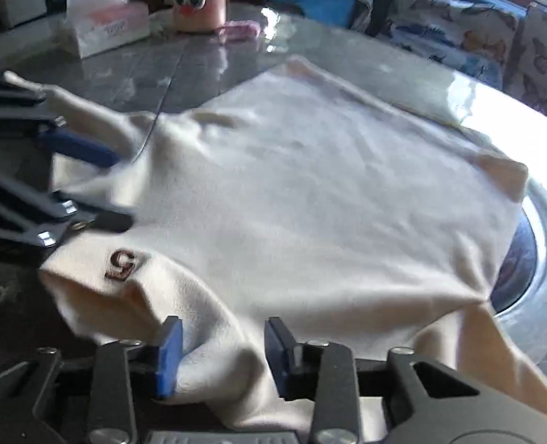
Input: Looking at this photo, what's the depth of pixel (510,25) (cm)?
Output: Depth: 130 centimetres.
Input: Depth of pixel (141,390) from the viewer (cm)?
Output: Close to 8 centimetres.
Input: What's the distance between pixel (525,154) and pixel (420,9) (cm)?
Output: The distance is about 152 centimetres.
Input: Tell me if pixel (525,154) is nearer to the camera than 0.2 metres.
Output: no
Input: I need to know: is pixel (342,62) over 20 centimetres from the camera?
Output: yes
